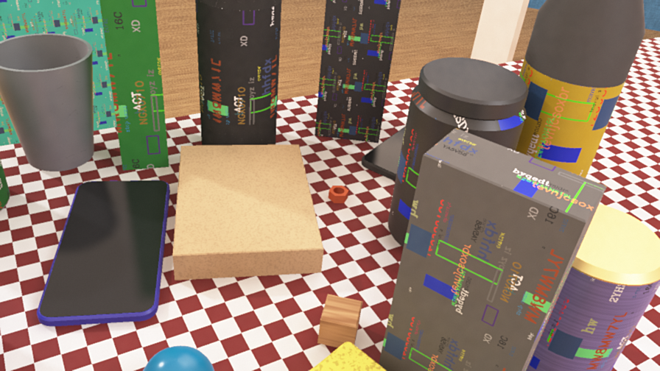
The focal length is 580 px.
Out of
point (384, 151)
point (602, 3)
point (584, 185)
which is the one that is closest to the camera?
point (584, 185)

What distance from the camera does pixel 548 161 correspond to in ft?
1.507

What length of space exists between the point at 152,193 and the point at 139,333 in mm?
148

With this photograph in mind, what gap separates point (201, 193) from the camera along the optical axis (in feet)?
1.581

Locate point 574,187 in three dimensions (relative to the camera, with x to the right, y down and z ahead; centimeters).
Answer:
(11.4, 0.1, 27.2)

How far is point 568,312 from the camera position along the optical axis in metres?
0.338

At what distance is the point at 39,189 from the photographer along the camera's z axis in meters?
0.509

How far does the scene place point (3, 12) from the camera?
1433 mm

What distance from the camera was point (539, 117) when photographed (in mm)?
447

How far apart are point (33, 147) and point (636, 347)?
1.688 ft

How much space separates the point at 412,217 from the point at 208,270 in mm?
190

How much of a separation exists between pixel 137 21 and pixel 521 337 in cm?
37.0

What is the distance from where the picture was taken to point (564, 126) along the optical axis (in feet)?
1.445

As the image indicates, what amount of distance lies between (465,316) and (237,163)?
0.277 m

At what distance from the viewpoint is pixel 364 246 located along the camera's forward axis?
1.593 feet

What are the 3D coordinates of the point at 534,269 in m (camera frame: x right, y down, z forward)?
(0.097, 0.040, 0.276)

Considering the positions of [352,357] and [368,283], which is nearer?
[352,357]

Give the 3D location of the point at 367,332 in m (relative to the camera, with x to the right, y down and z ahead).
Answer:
(0.026, 0.103, 0.410)

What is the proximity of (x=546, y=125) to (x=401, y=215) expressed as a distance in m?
0.131

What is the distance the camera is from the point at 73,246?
443mm

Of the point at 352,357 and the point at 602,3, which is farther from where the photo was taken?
the point at 602,3

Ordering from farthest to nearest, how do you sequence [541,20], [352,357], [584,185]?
[541,20] → [352,357] → [584,185]
